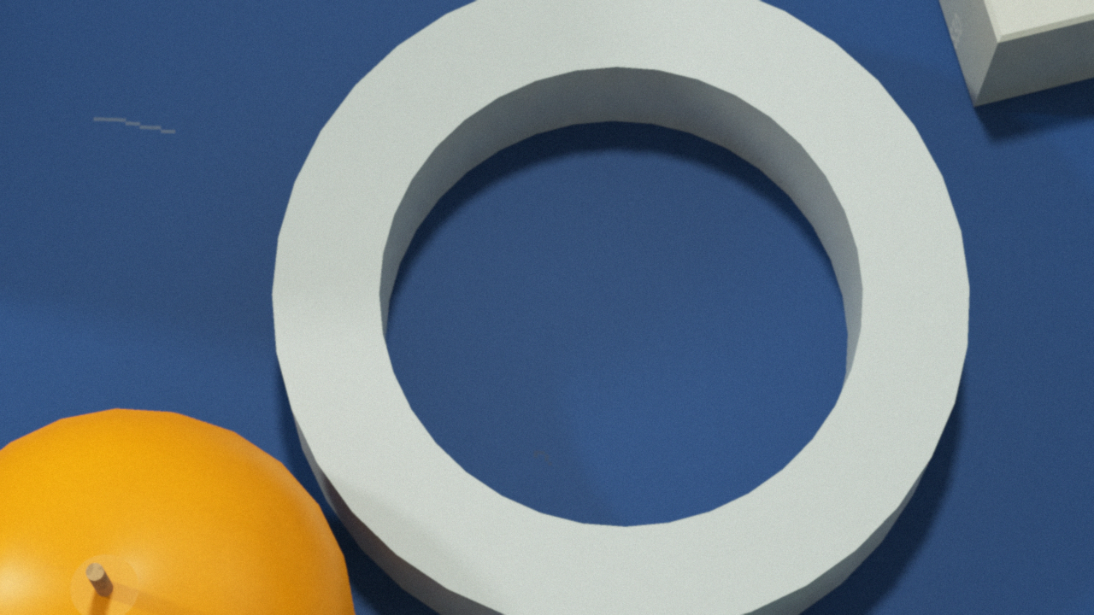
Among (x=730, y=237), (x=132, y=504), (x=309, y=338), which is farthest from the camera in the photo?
(x=730, y=237)

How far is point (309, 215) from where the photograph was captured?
0.487 metres

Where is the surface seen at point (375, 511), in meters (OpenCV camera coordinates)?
(-0.026, 0.031, 0.472)

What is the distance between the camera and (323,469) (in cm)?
47.4

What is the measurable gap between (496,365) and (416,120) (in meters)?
0.043

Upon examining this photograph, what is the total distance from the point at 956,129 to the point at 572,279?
0.070 meters

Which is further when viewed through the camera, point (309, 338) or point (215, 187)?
point (215, 187)

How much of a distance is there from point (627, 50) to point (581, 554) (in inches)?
3.29

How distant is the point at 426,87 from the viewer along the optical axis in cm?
49.4

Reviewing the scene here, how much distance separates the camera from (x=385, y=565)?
0.488m

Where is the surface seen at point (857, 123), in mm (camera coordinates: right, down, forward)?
(50, -29, 492)

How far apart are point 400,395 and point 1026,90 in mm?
121

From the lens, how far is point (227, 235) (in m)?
0.511

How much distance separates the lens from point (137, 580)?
0.430 meters

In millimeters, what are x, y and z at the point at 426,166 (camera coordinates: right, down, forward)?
(-19, -23, 493)

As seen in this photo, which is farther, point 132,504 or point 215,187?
point 215,187

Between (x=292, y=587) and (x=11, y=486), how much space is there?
4.3 cm

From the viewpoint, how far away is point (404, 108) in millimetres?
493

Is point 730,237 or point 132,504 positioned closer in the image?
point 132,504

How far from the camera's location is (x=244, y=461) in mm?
449

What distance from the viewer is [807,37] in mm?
497

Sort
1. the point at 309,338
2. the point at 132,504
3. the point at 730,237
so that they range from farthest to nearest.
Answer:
1. the point at 730,237
2. the point at 309,338
3. the point at 132,504
